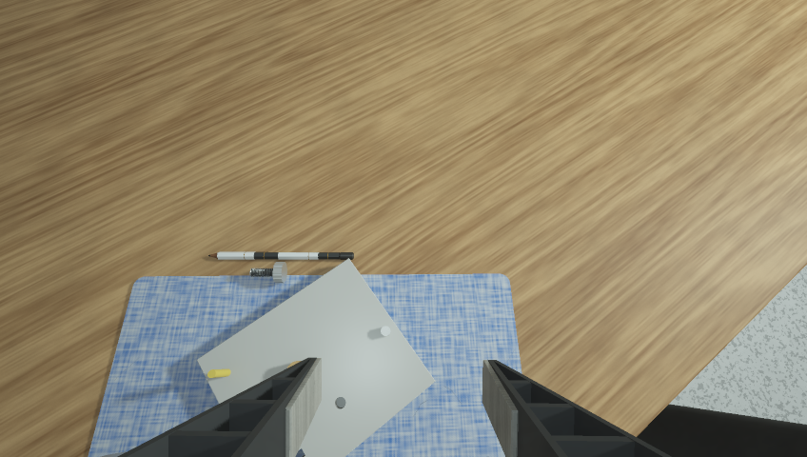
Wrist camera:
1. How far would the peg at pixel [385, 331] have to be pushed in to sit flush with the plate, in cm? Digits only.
0.6
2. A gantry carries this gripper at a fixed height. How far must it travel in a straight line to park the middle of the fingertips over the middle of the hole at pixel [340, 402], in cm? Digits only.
4.8
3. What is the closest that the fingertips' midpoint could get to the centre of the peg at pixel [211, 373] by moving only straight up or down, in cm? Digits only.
13.2
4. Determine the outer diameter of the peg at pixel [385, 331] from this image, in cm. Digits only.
0.8
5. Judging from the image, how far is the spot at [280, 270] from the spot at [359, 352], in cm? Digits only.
9.9
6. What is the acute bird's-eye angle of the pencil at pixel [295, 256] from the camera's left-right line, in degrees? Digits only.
1
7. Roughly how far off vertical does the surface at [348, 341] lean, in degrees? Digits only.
90
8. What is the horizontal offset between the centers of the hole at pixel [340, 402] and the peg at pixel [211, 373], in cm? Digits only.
9.4
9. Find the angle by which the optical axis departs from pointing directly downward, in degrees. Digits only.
21
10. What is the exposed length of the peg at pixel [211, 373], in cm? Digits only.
2.6
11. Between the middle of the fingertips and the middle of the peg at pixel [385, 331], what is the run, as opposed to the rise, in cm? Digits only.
3.1
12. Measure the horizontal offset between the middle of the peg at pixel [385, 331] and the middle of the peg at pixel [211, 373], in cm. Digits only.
13.0
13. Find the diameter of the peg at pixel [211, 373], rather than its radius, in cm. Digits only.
0.6
